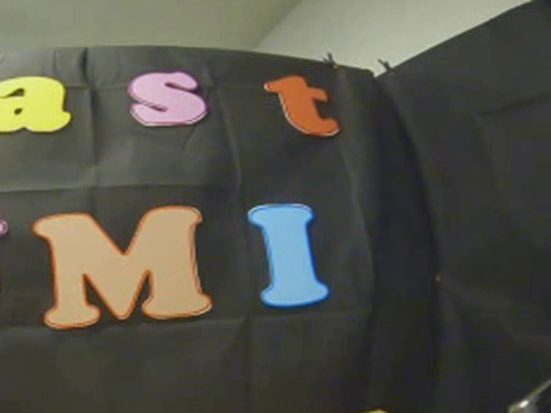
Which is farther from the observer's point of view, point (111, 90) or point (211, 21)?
point (211, 21)

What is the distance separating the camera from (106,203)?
804 mm

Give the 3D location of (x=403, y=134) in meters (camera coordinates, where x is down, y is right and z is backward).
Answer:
(-0.236, 0.378, -1.118)

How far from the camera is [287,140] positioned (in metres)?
1.011

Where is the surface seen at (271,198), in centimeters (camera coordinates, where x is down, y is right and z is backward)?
(-1.9, -0.8, -93.0)

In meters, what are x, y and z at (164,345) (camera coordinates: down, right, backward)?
(0.326, -0.219, -0.777)

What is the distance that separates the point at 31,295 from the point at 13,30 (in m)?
2.118

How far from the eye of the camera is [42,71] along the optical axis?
0.921 m

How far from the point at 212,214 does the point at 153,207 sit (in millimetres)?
129

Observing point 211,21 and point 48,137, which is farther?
point 211,21

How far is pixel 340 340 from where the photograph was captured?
903mm

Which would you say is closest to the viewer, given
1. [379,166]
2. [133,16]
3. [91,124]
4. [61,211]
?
[61,211]

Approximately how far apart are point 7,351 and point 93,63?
2.812ft

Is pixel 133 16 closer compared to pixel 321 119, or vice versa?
pixel 321 119

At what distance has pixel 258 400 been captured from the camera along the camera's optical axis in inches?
32.58

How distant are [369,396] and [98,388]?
2.175 feet

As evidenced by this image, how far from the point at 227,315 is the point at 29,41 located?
2288 mm

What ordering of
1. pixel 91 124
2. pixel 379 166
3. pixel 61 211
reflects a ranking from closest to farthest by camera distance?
pixel 61 211, pixel 91 124, pixel 379 166

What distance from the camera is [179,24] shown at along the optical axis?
7.710 ft

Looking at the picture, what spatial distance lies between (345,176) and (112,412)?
0.815 m

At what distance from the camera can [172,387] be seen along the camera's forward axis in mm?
766

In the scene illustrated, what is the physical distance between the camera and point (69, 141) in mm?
844

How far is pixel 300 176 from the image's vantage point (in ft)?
3.203
